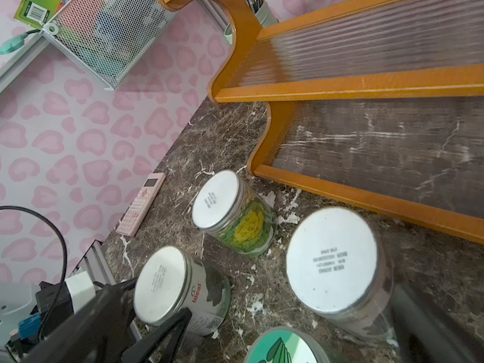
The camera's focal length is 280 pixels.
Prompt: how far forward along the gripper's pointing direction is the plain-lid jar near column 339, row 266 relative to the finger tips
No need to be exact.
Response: About 103 mm along the axis.

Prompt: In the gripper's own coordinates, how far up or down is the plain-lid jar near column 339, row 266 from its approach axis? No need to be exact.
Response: Move the gripper 100 mm down.

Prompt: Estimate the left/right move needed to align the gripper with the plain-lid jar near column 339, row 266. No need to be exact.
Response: 69 mm right, more or less.

